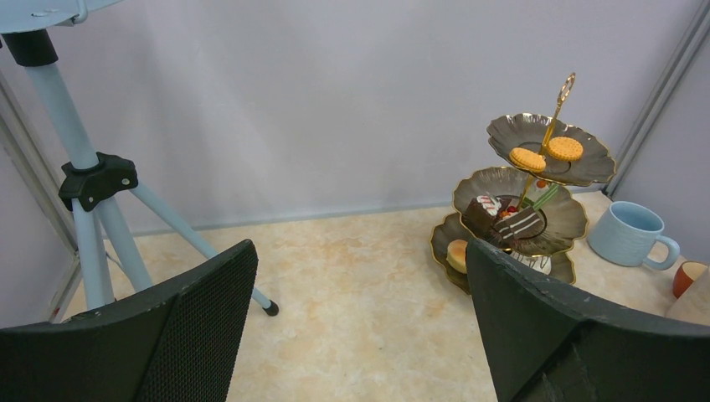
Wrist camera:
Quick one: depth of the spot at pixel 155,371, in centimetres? 7.6 cm
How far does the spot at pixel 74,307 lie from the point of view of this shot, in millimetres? 550 mm
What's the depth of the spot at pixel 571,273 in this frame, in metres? 0.612 m
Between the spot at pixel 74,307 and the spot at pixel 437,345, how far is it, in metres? 0.556 m
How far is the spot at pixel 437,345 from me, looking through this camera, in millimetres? 529 mm
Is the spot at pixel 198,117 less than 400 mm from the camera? no
